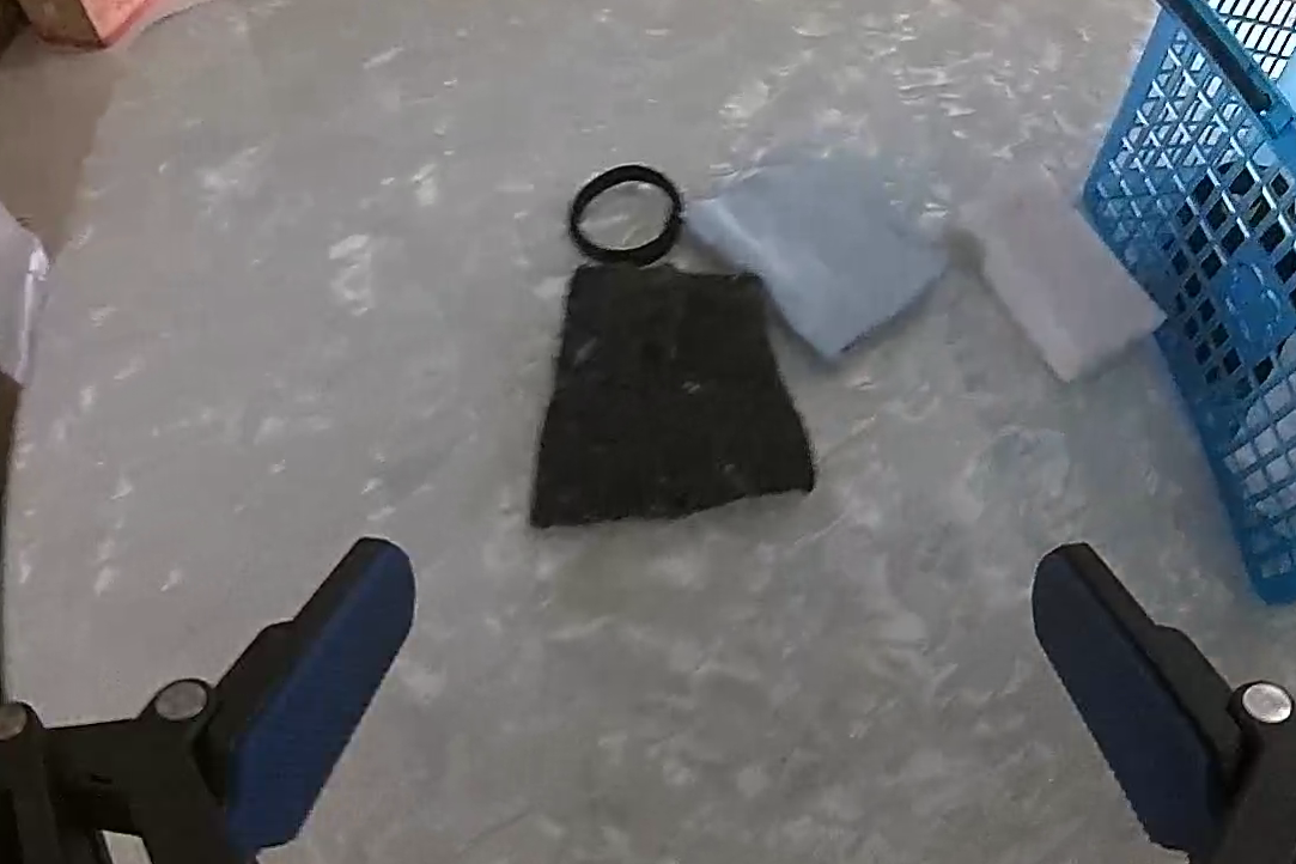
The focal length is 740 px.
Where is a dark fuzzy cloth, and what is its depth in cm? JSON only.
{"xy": [669, 414], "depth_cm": 23.4}
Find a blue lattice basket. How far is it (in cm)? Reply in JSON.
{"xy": [1254, 182], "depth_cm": 19.6}
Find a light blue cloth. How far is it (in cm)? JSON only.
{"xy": [822, 231], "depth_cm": 28.0}
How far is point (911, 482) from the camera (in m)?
0.24
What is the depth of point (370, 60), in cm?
32.4
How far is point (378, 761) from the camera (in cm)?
17.8
